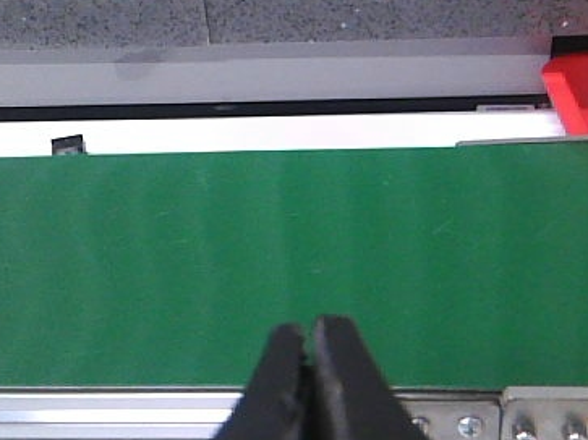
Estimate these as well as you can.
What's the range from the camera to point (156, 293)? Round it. Approx. 29 cm
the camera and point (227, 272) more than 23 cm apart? Yes
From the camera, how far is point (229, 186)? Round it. Approx. 35 cm
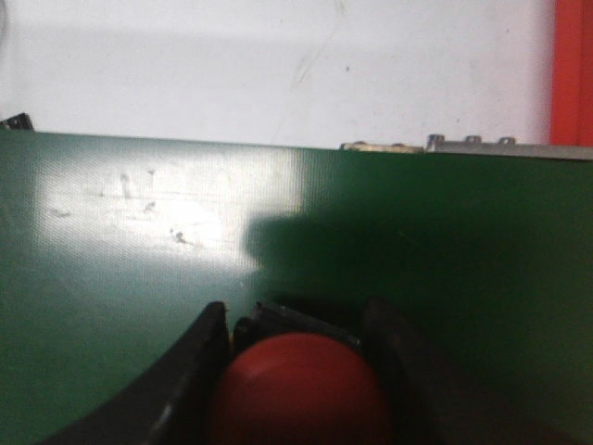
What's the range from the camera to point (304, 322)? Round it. Approx. 14 cm
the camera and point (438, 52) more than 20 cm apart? Yes
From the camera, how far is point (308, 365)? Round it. Approx. 9 cm
